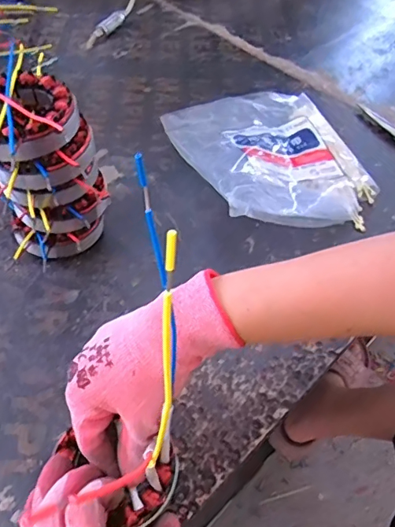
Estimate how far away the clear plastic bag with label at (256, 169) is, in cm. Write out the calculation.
Edge pixels: (160, 118), (364, 230)
Actual size ≈ 27.2 cm
Size in pixels = sqrt((364 - 160)^2 + (230 - 118)^2) = 233 px
Focal length ≈ 490 px
Distance = focal length * actual size / size in pixels = 490 * 27.2 / 233 = 57.2 cm
